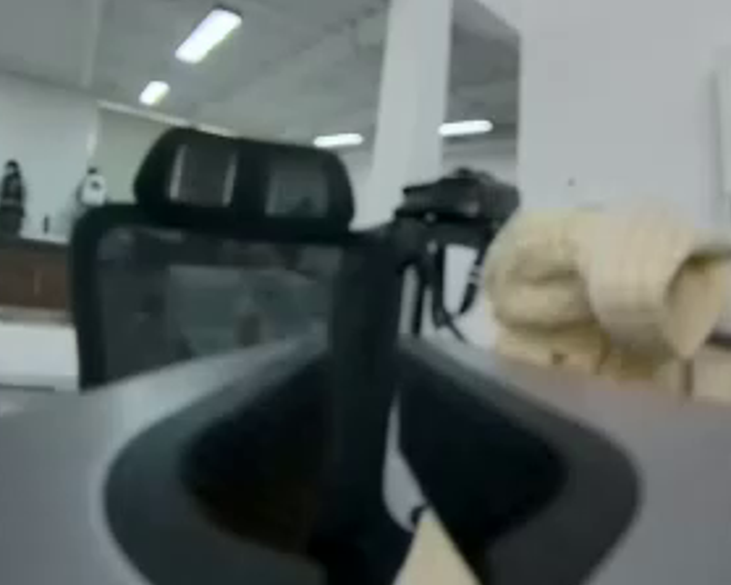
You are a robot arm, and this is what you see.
Estimate the camera's range to the clothing seen at [606, 276]. Answer in a sentence.
The range from the camera to the clothing seen at [606, 276] is 0.11 m.

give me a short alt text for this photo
black office chair seen past gripper fingers

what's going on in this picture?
a blurry view from a gripper shows a black mesh office chair with a headrest, a cream-colored knit-looking item on the right, and a room with ceiling lights behind them.

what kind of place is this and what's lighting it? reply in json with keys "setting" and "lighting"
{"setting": "indoor room, looks like an office or lab", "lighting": "ceiling lights"}

Could you estimate how far pixel [548, 108] is from the camera? Answer in a sentence.
The distance between the lens and pixel [548, 108] is 2.10 m.

